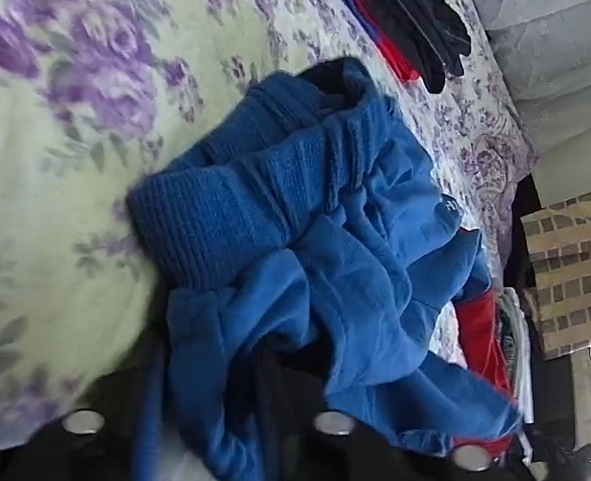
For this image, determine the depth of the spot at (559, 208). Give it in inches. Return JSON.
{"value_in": 38.5}
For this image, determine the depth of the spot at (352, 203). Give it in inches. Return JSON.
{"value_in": 6.1}
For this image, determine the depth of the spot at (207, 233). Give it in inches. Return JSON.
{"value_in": 4.8}
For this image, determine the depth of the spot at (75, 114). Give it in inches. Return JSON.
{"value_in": 4.1}
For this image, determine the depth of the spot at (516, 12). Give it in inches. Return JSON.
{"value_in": 33.9}
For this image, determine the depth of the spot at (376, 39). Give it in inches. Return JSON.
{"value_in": 20.8}
